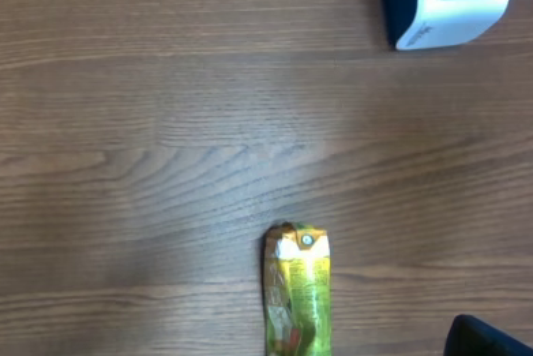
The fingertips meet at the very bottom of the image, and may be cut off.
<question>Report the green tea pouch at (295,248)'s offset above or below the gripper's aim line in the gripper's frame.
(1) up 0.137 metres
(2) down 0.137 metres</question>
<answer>2</answer>
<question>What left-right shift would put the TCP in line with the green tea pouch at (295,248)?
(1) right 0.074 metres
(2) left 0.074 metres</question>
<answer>1</answer>
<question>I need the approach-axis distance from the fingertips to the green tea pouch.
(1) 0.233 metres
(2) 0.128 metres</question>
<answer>1</answer>
